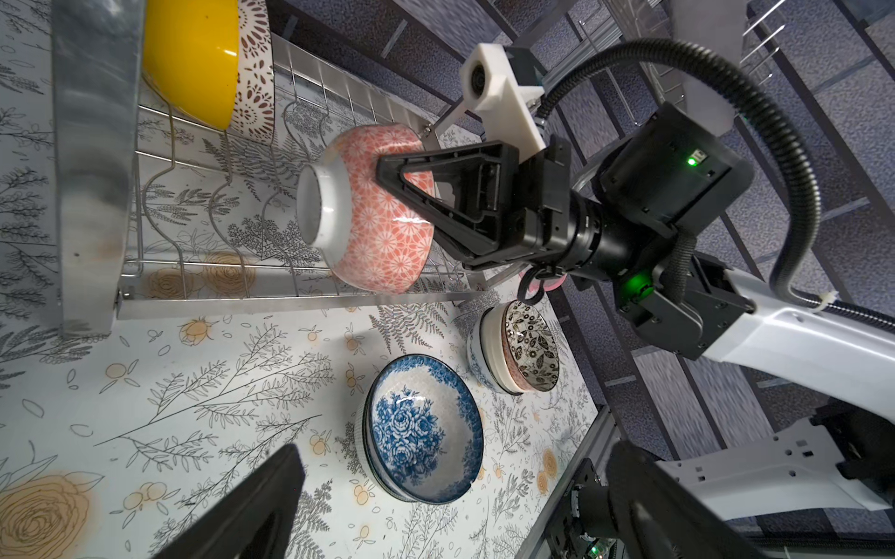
Question: Would the right arm have the shorter reach to the yellow bowl at (191, 43), if arms stood at the photo's left and right edges?
Answer: No

Question: To centre the dish rack at (212, 253) in view, should the wrist camera pan left or right?
Answer: Left

